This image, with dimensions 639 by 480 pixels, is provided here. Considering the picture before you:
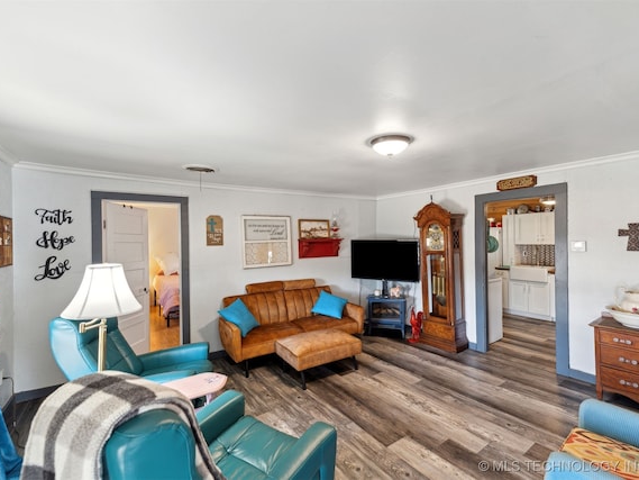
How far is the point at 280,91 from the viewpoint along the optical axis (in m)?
1.55

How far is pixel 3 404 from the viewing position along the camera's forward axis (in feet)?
8.59

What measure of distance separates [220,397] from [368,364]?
228 cm

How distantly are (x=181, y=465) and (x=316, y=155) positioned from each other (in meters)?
2.42

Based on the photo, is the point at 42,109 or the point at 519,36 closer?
the point at 519,36

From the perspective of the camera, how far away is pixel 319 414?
2686 millimetres

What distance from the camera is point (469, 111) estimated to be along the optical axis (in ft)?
5.93

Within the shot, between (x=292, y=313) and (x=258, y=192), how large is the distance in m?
1.85

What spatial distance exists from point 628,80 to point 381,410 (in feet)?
9.31

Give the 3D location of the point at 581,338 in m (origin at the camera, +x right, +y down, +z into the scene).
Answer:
(2.80, 1.06, 3.14)

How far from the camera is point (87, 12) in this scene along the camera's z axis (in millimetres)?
1013

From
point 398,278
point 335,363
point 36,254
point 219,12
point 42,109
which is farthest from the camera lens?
point 398,278

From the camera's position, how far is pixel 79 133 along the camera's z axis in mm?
2130

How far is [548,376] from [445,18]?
386 cm

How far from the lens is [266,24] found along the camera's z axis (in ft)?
3.51

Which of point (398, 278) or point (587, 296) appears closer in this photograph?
point (587, 296)

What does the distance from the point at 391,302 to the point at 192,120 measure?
154 inches

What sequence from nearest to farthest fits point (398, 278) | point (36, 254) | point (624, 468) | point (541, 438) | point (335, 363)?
point (624, 468), point (541, 438), point (36, 254), point (335, 363), point (398, 278)

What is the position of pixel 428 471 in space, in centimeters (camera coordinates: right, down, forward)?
(74, 156, 199)

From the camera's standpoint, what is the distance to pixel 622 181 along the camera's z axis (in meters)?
2.85

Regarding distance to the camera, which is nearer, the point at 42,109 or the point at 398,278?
the point at 42,109

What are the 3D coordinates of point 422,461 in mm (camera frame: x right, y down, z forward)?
(731, 1561, 2089)

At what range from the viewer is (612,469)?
1340 millimetres
